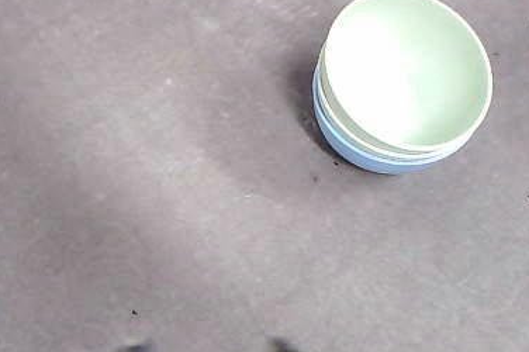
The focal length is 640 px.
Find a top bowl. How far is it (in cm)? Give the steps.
Pixel: (404, 68)
Edges: (331, 28), (484, 115)
Apparent size = sqrt((484 - 331)**2 + (115 - 28)**2) = 176 px
True size ~ 14.1 cm
Distance from the camera = focal length * true size / apparent size = 640 * 14.1 / 176 = 51.3 cm
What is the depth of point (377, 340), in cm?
50.1
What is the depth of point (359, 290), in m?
0.516
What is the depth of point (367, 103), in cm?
57.8
